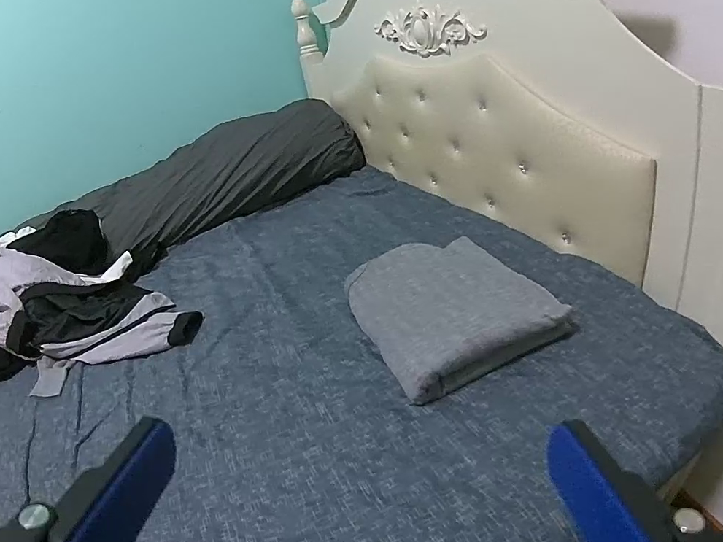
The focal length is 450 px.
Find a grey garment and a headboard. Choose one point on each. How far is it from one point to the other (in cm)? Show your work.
Grey garment: at (446, 316), depth ≈ 55.2 cm
Headboard: at (479, 66), depth ≈ 67.6 cm
Offset across the image ≈ 42.8 cm
Depth offset = 67.6 - 55.2 = 12.4 cm
Straight-line distance = sqrt(offset across the image^2 + depth offset^2) = sqrt(42.8^2 + 12.4^2) = 44.6 cm
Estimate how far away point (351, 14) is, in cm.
96.3
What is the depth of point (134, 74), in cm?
112.4
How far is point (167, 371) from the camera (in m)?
0.69
